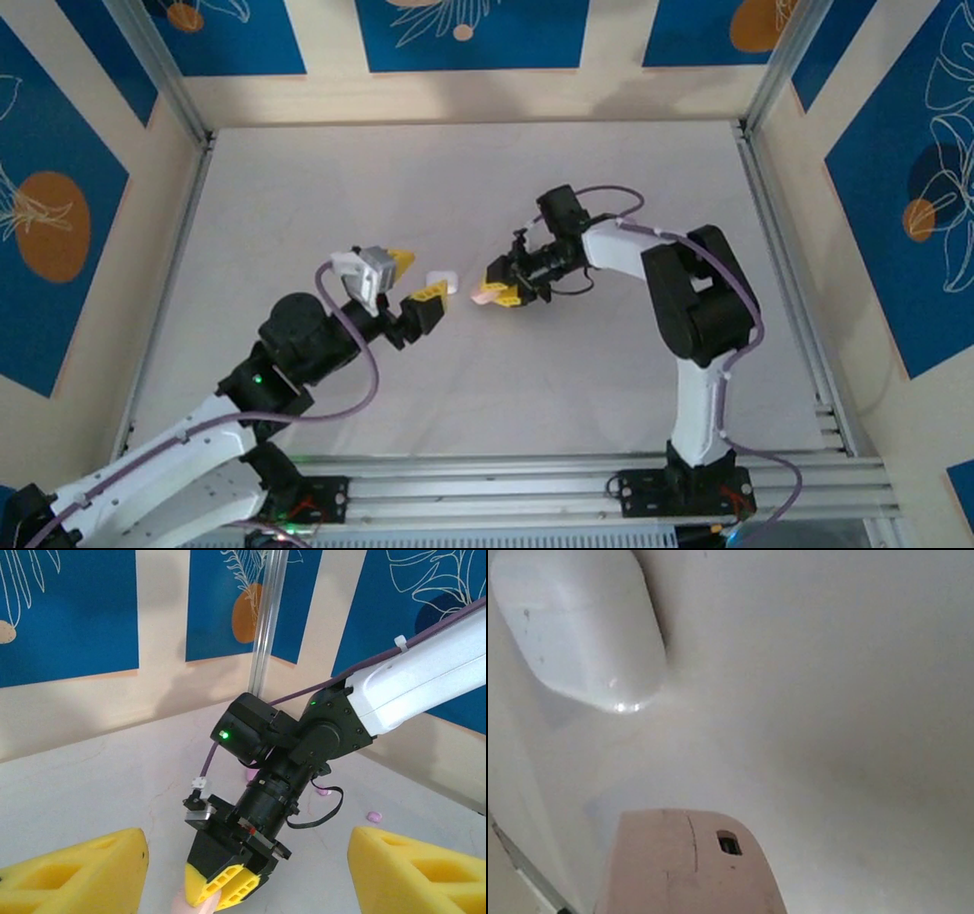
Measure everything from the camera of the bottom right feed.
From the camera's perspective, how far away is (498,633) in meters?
0.24

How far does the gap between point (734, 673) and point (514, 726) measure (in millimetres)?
228

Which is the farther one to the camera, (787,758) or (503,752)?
(503,752)

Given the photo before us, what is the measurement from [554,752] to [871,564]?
21.6 cm

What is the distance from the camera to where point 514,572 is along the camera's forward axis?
13.3cm

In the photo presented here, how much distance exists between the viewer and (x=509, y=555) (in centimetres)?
13.5

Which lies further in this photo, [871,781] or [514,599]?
[514,599]

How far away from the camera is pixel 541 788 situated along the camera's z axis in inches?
13.12

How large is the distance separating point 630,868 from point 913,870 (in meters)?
0.06

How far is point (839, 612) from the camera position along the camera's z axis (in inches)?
3.49

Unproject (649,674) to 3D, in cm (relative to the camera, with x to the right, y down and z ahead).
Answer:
(-1.9, -1.3, 12.6)

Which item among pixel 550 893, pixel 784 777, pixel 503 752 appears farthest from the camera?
pixel 550 893

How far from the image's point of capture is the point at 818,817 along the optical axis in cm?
11.9

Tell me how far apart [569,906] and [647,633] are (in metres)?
0.46

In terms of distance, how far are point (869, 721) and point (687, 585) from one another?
48 mm

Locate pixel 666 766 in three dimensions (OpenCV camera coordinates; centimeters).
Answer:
(-2.0, 1.1, 16.8)

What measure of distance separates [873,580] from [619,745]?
127 mm

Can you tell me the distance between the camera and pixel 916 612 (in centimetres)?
7.9

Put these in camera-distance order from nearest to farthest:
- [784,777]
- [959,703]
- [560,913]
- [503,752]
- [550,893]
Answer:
[959,703] < [784,777] < [503,752] < [560,913] < [550,893]

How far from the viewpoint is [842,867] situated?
12.1cm

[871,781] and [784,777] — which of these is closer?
[871,781]

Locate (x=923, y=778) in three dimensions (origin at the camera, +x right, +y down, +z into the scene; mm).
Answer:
(31, 8, 91)

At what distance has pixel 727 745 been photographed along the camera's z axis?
134 mm
